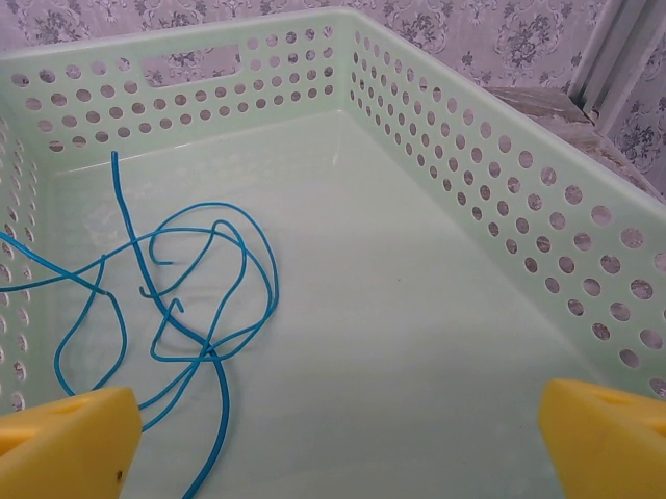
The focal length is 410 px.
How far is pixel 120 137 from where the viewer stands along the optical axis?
279mm

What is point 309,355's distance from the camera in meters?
0.194

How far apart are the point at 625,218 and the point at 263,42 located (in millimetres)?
243

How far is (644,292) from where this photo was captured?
153 millimetres

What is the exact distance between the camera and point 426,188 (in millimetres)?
266

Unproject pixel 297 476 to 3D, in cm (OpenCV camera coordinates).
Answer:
(-1.5, 8.9, 15.7)

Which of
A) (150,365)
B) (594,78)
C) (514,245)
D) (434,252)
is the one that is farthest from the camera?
(594,78)

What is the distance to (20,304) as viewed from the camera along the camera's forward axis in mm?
191

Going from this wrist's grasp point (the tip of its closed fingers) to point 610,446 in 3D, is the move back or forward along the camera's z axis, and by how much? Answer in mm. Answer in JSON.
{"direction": "back", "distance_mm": 21}

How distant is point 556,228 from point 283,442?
150mm

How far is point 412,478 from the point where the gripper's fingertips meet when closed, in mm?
89

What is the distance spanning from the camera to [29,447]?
66mm

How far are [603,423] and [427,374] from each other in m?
0.117

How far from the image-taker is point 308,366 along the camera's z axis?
190 mm

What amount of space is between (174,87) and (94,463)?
256 mm

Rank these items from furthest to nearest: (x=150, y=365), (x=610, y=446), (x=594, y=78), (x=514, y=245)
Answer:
(x=594, y=78) > (x=514, y=245) > (x=150, y=365) > (x=610, y=446)

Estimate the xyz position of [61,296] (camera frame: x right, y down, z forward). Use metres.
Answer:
(-0.143, 0.025, 0.211)

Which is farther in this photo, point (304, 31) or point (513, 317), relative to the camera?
point (304, 31)

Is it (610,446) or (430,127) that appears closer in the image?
(610,446)

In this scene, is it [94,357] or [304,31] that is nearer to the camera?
[94,357]

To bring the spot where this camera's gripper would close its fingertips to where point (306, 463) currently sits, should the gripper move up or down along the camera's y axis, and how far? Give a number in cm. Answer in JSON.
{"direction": "down", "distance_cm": 5.0}

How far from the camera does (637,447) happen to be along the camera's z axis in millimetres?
66

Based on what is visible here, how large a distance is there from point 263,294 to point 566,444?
0.159 meters

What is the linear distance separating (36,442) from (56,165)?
10.33 inches

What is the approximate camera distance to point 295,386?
18.3 cm

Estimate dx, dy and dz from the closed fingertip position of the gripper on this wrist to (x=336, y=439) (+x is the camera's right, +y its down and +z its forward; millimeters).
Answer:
(0, 43, 74)

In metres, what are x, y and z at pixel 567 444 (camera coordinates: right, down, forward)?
(0.049, 0.041, 0.085)
